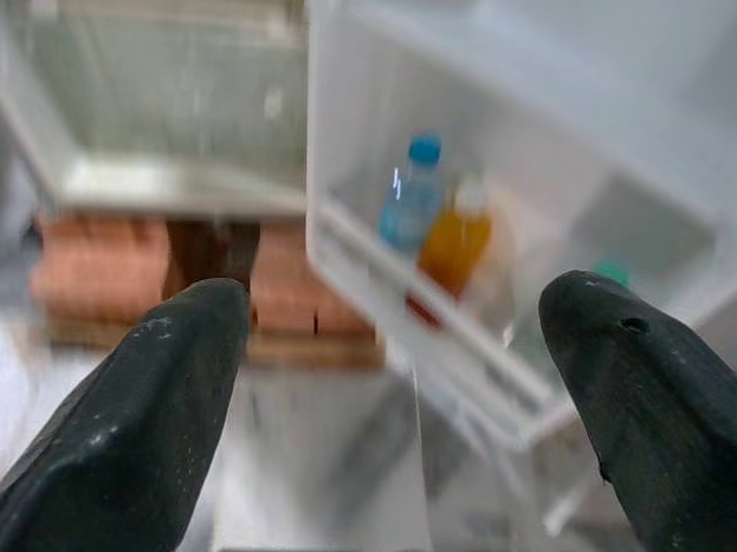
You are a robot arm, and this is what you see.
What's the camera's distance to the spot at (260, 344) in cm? 81.5
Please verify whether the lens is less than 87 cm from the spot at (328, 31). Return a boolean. true
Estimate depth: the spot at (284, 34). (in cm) 60.7
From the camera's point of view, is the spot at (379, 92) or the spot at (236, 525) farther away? spot at (236, 525)
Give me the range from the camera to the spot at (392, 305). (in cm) 49.2
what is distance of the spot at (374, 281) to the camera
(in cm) 50.8
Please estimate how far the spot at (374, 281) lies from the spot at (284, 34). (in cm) 34.4
